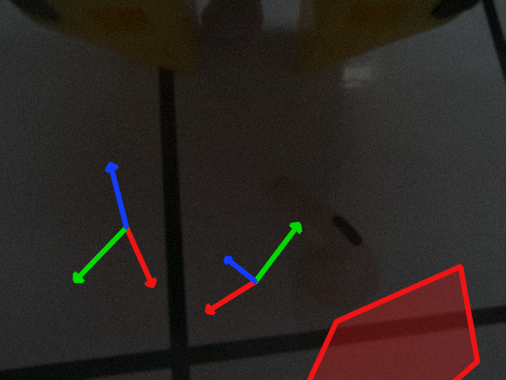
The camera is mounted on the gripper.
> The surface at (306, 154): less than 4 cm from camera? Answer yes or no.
No
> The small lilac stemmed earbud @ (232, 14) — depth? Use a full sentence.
The range from the camera to the small lilac stemmed earbud @ (232, 14) is 8.8 cm.
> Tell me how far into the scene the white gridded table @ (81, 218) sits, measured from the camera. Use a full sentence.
The white gridded table @ (81, 218) has a depth from the camera of 8.2 cm.
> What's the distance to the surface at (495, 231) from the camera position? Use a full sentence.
By my estimate, the surface at (495, 231) is 8.9 cm from the camera.
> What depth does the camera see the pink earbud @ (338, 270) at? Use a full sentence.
Seen from the camera, the pink earbud @ (338, 270) lies at a depth of 7.7 cm.
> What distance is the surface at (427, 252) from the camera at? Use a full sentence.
The surface at (427, 252) lies at roughly 8.6 cm from the camera.
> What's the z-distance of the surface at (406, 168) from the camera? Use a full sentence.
From where the picture was taken, the surface at (406, 168) is about 9.0 cm away.
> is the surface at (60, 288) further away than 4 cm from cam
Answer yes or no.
Yes
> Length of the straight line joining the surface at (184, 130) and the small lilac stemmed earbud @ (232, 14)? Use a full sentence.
The 3D distance between the surface at (184, 130) and the small lilac stemmed earbud @ (232, 14) comes to 3.3 cm.
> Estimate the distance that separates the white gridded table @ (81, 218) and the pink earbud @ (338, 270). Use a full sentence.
Going straight from the white gridded table @ (81, 218) to the pink earbud @ (338, 270) covers 6.1 cm.
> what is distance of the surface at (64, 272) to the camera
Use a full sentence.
The camera depth at the surface at (64, 272) is 7.9 cm.
